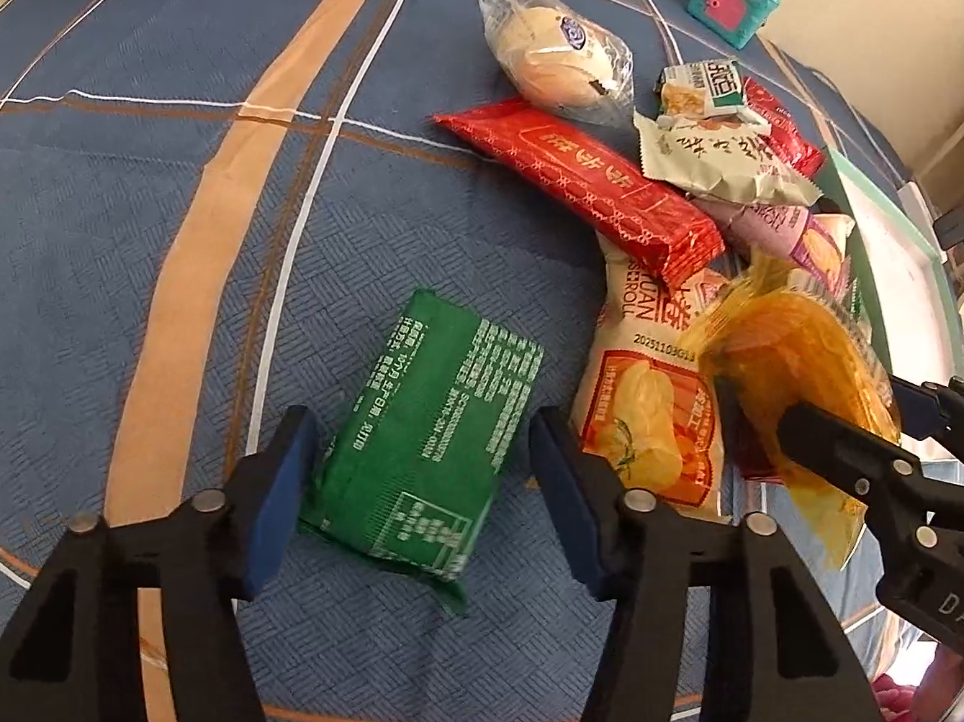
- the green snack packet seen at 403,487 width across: 0.040 m
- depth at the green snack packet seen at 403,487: 0.100 m
